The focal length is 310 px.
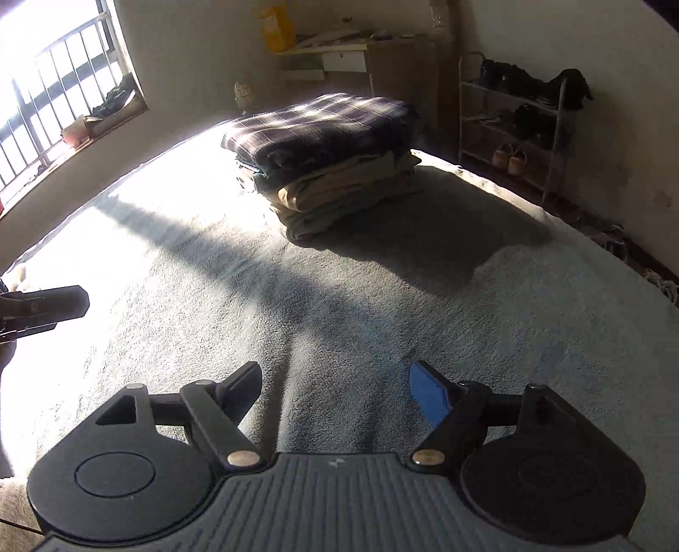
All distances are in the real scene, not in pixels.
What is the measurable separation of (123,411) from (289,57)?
5.664ft

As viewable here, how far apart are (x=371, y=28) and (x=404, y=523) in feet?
5.88

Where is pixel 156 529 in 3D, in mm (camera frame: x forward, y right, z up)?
(34, -29, -38)

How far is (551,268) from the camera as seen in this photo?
34.2 cm

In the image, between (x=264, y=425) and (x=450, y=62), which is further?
(x=450, y=62)

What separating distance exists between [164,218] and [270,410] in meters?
0.45

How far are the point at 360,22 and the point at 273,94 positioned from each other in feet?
2.07

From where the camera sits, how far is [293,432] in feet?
0.93

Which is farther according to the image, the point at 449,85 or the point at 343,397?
the point at 449,85

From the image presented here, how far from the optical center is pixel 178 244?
50.1cm

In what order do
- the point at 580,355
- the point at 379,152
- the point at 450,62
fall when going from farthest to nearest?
the point at 450,62 > the point at 379,152 > the point at 580,355

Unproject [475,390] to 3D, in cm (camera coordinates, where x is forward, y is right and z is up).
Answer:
(8.3, 4.0, -2.9)

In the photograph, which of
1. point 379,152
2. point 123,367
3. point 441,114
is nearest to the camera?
point 123,367

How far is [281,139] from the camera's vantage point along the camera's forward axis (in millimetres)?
377

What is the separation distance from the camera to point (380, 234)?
45.0 centimetres

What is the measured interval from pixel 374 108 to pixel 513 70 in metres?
0.81

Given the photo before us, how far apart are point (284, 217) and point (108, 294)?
0.34 metres

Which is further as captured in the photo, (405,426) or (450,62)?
(450,62)

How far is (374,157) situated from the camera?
17.39 inches

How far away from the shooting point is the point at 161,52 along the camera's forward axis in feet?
3.43

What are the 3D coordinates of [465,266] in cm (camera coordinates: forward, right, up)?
(37.7, 16.0, 3.1)

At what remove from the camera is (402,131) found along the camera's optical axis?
16.61 inches

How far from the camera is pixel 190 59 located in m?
1.15
